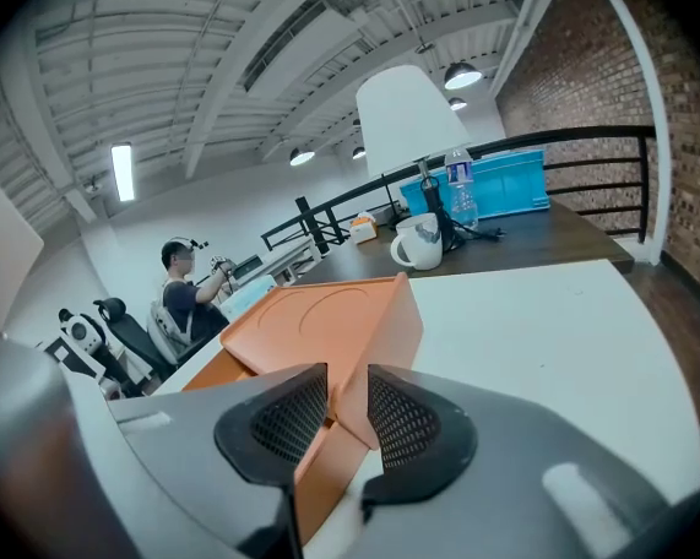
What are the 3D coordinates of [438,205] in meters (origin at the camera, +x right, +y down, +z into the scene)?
(0.193, -0.161, 0.367)

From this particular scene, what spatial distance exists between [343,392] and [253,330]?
176 mm

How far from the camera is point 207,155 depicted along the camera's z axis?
2.615m

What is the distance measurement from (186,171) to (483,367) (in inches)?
166.24

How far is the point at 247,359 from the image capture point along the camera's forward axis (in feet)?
0.581

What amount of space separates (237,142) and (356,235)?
398.8 centimetres

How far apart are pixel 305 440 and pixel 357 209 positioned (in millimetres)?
4639

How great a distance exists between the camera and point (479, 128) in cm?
276.2

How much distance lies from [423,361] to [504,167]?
50.9 cm

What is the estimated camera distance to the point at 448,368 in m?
0.159

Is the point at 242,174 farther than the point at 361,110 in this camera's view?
Yes

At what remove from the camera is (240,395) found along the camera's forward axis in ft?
0.216

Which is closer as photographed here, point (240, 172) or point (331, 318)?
point (331, 318)

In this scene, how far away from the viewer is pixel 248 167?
3.283 metres

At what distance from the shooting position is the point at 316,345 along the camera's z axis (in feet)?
0.520

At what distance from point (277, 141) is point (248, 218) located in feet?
5.704

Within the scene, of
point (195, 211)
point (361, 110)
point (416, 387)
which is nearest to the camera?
point (416, 387)

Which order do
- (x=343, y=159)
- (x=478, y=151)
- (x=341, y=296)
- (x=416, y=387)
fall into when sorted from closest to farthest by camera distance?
(x=416, y=387) → (x=341, y=296) → (x=478, y=151) → (x=343, y=159)

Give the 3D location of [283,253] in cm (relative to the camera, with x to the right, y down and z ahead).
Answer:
(-52.7, -21.0, 141.5)

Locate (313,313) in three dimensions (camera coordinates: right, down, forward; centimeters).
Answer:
(-4.3, 3.9, 21.0)

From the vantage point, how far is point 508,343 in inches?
5.69

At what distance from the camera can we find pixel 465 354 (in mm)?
161

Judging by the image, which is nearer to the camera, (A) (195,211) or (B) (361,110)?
(B) (361,110)
